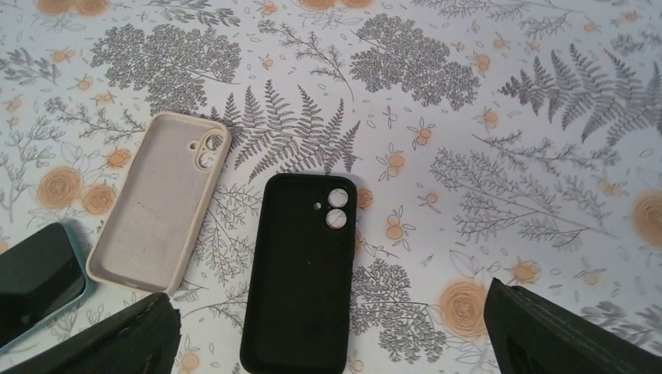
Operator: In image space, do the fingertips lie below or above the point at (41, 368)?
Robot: Above
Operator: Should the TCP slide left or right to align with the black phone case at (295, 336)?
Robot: Left
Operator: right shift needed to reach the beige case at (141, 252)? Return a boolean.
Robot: False
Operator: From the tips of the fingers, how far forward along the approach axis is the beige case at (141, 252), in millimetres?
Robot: 148 millimetres
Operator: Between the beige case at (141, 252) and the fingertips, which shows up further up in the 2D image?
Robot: The beige case at (141, 252)
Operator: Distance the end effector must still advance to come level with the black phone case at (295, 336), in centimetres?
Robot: 10.4 centimetres
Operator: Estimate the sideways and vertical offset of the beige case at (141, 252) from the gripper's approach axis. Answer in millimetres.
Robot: 162 millimetres left, 92 millimetres down
